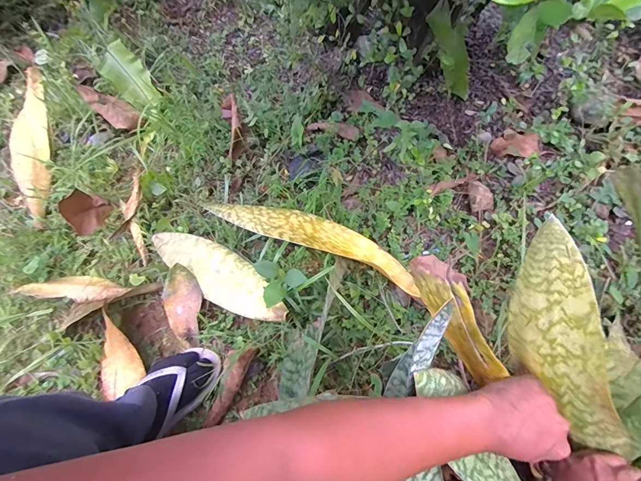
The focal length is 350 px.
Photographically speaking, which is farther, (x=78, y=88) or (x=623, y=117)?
(x=78, y=88)

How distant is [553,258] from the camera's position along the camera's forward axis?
0.314 m

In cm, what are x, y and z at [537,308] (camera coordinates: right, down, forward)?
(21.0, 6.6, 34.1)

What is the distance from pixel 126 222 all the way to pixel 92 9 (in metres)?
0.933

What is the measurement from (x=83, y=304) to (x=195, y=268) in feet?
0.725

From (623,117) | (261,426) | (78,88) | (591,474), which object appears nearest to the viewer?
(261,426)

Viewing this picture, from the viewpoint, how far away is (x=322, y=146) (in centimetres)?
84.7

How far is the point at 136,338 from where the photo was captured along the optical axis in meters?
0.654

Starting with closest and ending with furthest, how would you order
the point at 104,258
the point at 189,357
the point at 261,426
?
1. the point at 261,426
2. the point at 189,357
3. the point at 104,258

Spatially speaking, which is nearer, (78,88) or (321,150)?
(321,150)

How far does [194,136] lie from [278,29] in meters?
0.690

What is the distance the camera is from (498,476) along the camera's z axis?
1.150 ft

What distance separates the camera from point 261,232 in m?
0.678

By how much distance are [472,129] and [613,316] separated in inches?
18.91

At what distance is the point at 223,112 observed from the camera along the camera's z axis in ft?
2.967

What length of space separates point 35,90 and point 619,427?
4.859 ft

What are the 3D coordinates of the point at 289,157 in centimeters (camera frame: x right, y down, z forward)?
(-7.5, -20.1, 85.9)

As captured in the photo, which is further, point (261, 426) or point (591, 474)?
point (591, 474)

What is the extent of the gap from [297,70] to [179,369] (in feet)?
2.870

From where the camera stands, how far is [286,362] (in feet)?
1.835

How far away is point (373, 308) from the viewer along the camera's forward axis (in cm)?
68.2

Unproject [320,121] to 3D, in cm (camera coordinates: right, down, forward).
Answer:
(0.1, -30.8, 91.3)

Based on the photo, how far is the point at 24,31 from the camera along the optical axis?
1.173 metres
